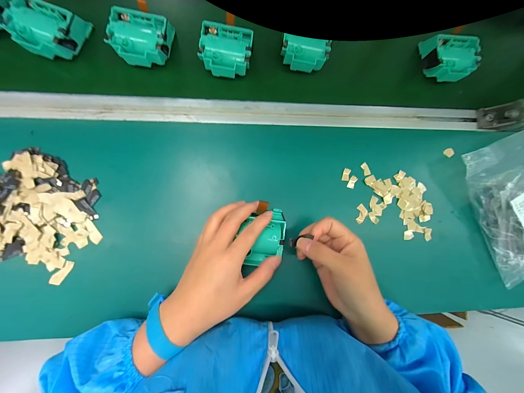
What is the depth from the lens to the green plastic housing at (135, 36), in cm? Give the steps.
Opposite edges: (105, 30), (172, 45)
Real size across the line of sight: about 10.0 cm
Size in pixels = sqrt((172 - 105)^2 + (45 - 30)^2) = 69 px
Focal length: about 220 px
Distance from the camera = focal length * real size / size in pixels = 220 * 10.0 / 69 = 31.9 cm
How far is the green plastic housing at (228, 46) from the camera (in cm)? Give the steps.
Opposite edges: (198, 45), (251, 55)
Real size across the line of sight: about 8.1 cm
Size in pixels = sqrt((251 - 198)^2 + (55 - 45)^2) = 54 px
Distance from the camera = focal length * real size / size in pixels = 220 * 8.1 / 54 = 33.0 cm
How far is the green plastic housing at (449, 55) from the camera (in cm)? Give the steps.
Opposite edges: (419, 57), (481, 57)
Real size across the line of sight: about 10.2 cm
Size in pixels = 481 - 419 = 62 px
Distance from the camera = focal length * real size / size in pixels = 220 * 10.2 / 62 = 36.2 cm
